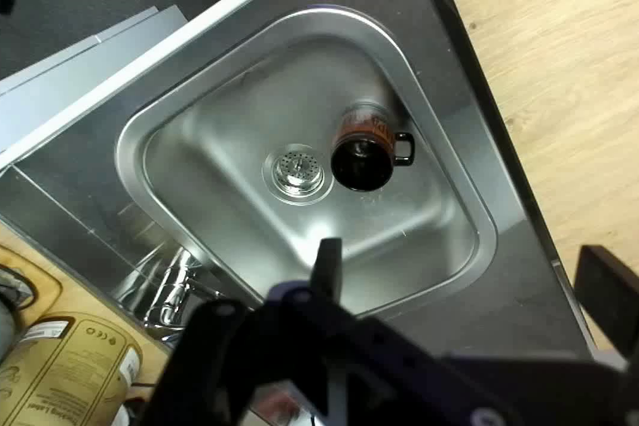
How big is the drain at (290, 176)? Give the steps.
Actual span ≈ 8.4 cm
Endpoints: (275, 184), (318, 163)
Apparent span = √((318 - 275)² + (184 - 163)²) = 48 px
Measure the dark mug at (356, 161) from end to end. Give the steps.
Actual span ≈ 10.5 cm
Endpoints: (338, 181), (390, 126)
Apparent span = √((390 - 338)² + (181 - 126)²) = 76 px
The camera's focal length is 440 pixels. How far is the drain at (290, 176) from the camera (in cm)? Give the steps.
Distance = focal length · actual span / apparent span = 440 · 8.4 / 48 = 77.0 cm
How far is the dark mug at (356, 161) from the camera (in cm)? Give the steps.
Distance = focal length · actual span / apparent span = 440 · 10.5 / 76 = 60.8 cm
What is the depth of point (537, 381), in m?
0.089
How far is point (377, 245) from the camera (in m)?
0.806
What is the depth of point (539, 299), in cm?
70.3
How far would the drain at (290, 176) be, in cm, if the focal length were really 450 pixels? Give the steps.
Distance = focal length · actual span / apparent span = 450 · 8.4 / 48 = 78.8 cm
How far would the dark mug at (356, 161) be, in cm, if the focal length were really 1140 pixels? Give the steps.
Distance = focal length · actual span / apparent span = 1140 · 10.5 / 76 = 157.5 cm
